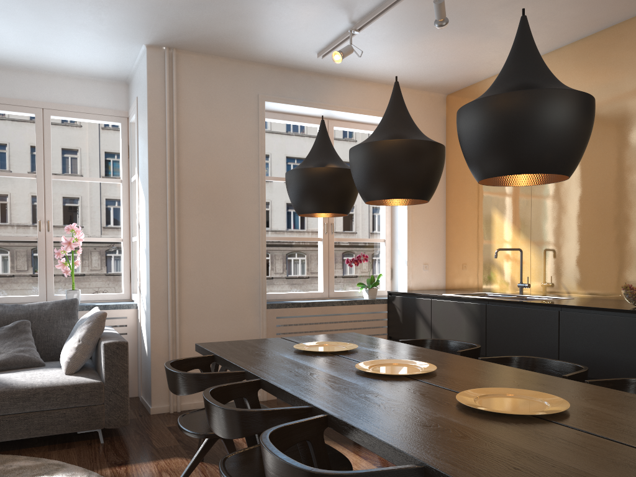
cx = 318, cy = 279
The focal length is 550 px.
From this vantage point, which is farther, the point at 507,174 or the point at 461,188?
the point at 461,188

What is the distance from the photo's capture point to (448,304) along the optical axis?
434 centimetres

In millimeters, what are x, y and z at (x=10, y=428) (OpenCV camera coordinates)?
(-1831, 883, 3267)

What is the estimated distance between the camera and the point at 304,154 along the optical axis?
173 feet

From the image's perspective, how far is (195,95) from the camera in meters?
4.29

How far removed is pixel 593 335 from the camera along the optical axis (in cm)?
320

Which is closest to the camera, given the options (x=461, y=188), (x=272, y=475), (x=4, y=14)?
(x=272, y=475)

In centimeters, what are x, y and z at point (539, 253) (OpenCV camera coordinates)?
(178, -21, 441)

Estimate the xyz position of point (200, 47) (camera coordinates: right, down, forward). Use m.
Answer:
(-0.89, -1.76, 4.16)

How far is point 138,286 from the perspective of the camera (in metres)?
4.64

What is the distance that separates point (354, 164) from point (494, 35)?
239 centimetres

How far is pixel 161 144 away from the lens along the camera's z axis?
4.19 meters

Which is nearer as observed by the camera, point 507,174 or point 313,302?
point 507,174

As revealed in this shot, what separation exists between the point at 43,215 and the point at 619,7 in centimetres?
459

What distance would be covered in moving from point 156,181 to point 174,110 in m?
0.55

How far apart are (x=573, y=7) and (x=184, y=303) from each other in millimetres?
3397

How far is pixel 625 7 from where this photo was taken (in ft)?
11.6

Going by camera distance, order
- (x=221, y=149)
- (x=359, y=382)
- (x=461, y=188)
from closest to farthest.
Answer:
(x=359, y=382) < (x=221, y=149) < (x=461, y=188)

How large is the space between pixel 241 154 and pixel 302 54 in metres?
0.91

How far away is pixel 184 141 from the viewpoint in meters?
4.26

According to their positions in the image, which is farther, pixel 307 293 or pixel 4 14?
pixel 307 293

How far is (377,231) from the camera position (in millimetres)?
53543

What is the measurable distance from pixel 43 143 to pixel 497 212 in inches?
156
